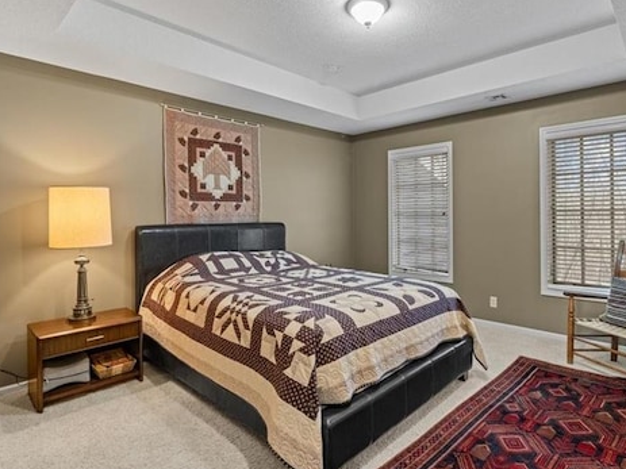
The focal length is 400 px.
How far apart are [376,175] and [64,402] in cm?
414

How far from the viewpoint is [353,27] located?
3.02 metres

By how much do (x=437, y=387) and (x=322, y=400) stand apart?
1058 millimetres

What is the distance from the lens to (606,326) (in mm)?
3053

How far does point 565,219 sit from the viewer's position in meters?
3.82

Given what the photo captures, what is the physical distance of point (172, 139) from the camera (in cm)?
385

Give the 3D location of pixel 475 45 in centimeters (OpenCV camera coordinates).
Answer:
(140, -163, 334)

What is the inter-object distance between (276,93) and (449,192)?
2292 millimetres

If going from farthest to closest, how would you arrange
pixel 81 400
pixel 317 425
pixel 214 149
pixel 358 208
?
pixel 358 208, pixel 214 149, pixel 81 400, pixel 317 425

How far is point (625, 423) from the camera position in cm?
237

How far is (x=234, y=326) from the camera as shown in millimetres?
2459

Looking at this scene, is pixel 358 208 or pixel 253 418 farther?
pixel 358 208

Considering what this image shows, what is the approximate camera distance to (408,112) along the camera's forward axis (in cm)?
447

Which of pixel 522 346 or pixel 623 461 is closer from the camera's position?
pixel 623 461

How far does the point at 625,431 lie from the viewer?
7.53ft

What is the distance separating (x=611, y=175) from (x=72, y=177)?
464cm

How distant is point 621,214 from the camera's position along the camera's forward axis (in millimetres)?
3494

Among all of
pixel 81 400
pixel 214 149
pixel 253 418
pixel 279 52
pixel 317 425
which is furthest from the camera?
pixel 214 149

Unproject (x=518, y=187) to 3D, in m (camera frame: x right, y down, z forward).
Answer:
(2.14, -0.50, 4.08)

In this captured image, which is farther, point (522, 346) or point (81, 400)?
point (522, 346)

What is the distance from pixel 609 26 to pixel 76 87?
4205 mm

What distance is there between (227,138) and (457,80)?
2.42m

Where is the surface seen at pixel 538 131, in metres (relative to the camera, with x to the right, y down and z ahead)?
(2.27, -1.03, 3.90)
